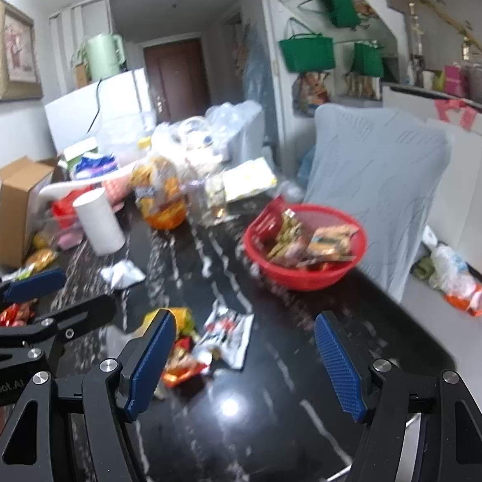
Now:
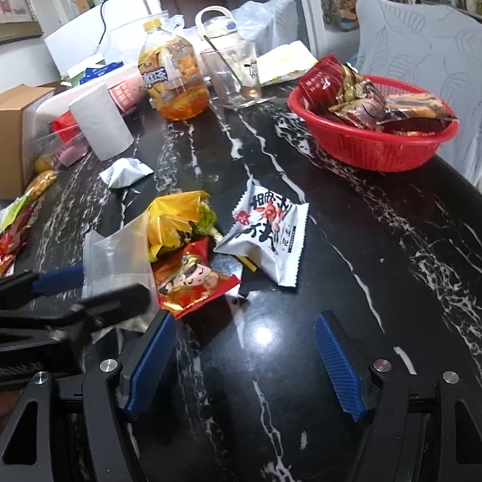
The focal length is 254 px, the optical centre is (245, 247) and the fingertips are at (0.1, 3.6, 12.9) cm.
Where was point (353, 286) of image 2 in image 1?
[275, 368]
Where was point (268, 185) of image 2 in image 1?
[228, 301]
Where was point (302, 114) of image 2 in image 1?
[251, 252]
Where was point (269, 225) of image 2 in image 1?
[226, 333]
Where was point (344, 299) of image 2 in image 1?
[270, 376]
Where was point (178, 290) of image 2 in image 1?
[173, 369]
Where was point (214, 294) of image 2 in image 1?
[194, 372]
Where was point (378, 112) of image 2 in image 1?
[300, 254]
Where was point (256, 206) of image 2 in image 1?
[219, 320]
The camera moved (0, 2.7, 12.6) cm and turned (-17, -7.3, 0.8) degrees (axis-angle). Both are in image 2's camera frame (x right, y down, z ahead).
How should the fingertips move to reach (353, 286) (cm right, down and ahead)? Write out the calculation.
Match in image 1: (275, 368)
Lens distortion: too large to triangulate
Estimated depth ≈ 15.6 cm
Right of the camera ≈ 7.1 cm
Down from the camera ≈ 2.6 cm
From the fingertips = (right, down, depth) - fingertips = (7.1, 2.6, 15.6) - (0.1, 3.6, 12.9) = (7.0, -1.0, 2.7) cm
If I closed now, would that point be between the fingertips? no
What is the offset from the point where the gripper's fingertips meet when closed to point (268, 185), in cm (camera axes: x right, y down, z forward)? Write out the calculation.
Match in image 1: (228, 301)
Lens distortion: small
Without the rotation = (228, 301) rotated by (17, 7.3, -0.8) degrees = (261, 225)
Shift in y = 225 - 185 = 40 px
Pixels from centre = 225 - 247 = -22 px
Depth = (focal length · move down - pixels from centre · move ahead) / shift = (254 · 2.7 - (-22) · 12.6) / 40 = (685.8 - (-277.2)) / 40 = 963 / 40 = 24.1 cm
Right of the camera = (x - centre x) · depth / focal length = (268 - 245) · 24.1 / 254 = 2.2 cm
Down from the camera = (y - centre y) · depth / focal length = (185 - 247) · 24.1 / 254 = -5.9 cm
From the fingertips = (right, down, depth) - fingertips = (2.2, -5.9, 24.1) - (0.1, 3.6, 12.9) = (2.1, -9.5, 11.2) cm
If I closed now, would that point be between the fingertips? no
